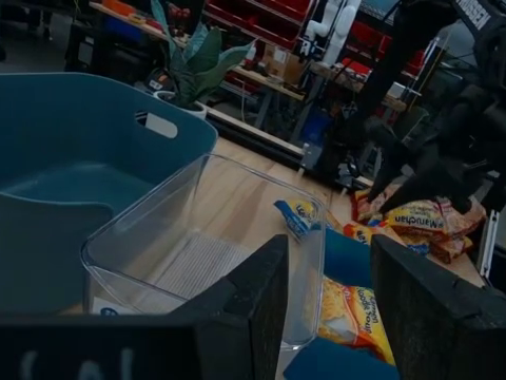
- How far the fingers are from the orange-and-yellow packet at (350, 323)?
- 22.1 cm
- how far do I still have to push forward to be even with the large teal bin at (64, 159)
- 31.6 cm
- Give the lateral move that would center the gripper on the large teal bin at (64, 159).
- left: 31.0 cm
